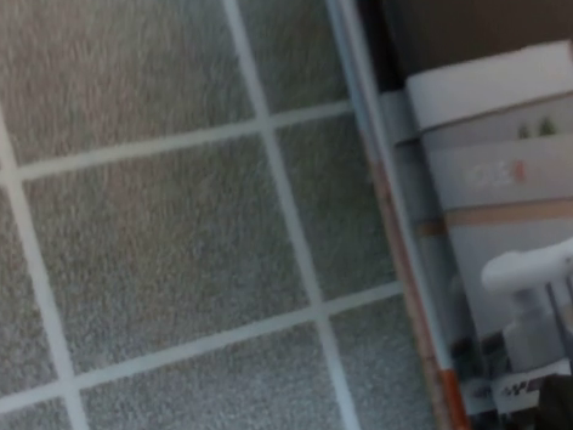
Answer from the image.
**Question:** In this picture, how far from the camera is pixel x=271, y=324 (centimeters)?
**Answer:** 13.3 centimeters, roughly.

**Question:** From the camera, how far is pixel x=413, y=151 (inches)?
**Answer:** I'd say 5.8 inches.

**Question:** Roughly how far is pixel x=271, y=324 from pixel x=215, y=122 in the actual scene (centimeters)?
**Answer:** They're about 3.9 centimeters apart.

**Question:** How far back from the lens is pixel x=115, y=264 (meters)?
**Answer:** 0.128 meters.

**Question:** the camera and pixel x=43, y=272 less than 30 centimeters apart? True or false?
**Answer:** true

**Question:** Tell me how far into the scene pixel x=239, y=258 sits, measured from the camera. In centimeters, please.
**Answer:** It's 13.4 centimeters away.

